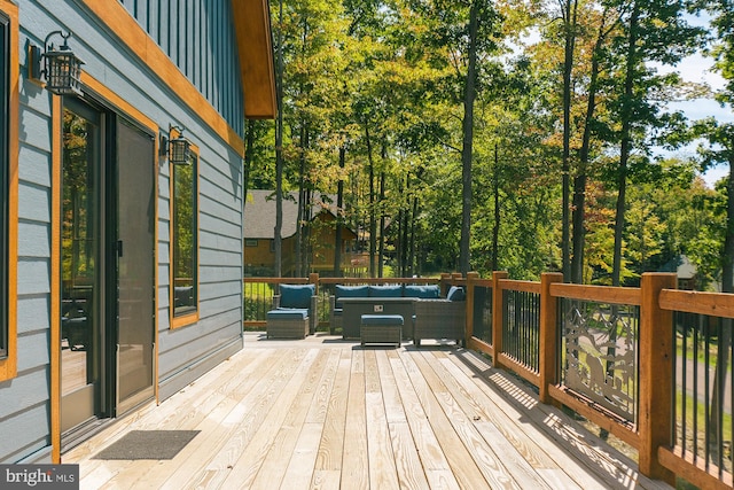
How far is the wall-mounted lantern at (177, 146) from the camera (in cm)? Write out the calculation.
Edge pixels: (176, 126), (176, 165)
Physical size: about 34.5 cm
Size in the image = 165 - 126 = 39 px
Focal length: about 680 px
Distance from the camera = focal length * physical size / size in the image = 680 * 34.5 / 39 = 601.5 cm
